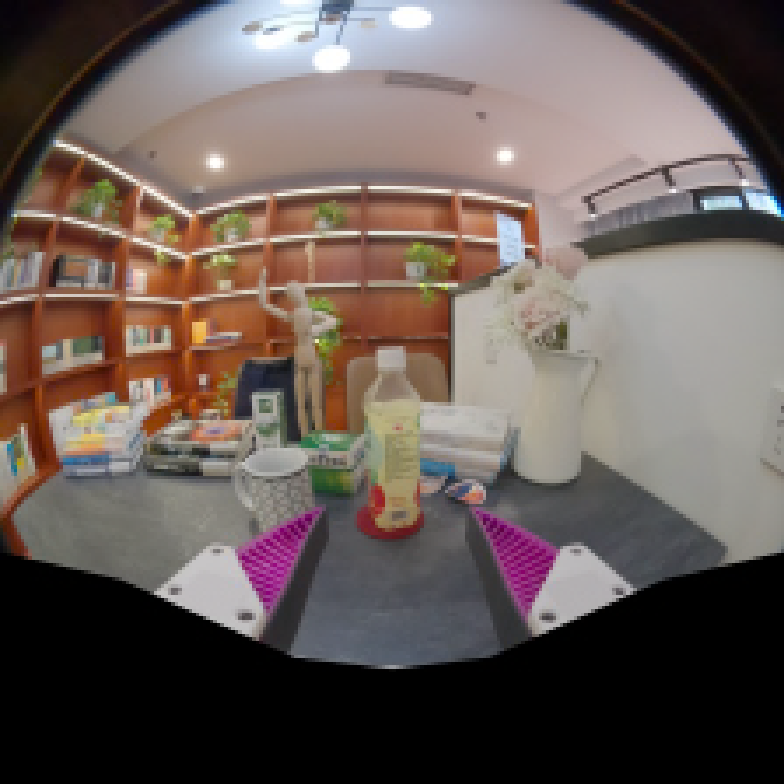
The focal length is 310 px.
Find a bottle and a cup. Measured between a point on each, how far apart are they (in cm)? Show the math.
Bottle: pixel (390, 404), depth ≈ 30.3 cm
Cup: pixel (274, 484), depth ≈ 30.1 cm
Difference in the image plane ≈ 15.2 cm
Depth difference = 30.3 − 30.1 = 0.2 cm
Total distance = √(difference in the image plane² + depth difference²) = √(15.2² + 0.2²) = 15.2 cm
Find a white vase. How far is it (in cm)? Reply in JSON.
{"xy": [547, 449], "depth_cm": 42.1}
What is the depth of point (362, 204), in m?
2.179
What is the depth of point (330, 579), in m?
0.263
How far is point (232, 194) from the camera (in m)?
2.013
